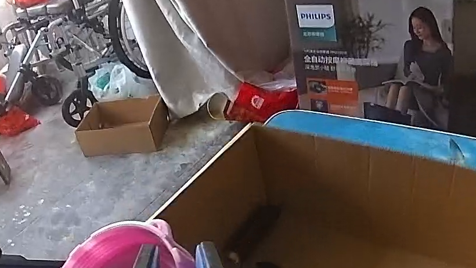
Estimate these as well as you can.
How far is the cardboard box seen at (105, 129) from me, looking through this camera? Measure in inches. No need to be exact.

63 in

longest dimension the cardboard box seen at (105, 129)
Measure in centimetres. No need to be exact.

36 cm

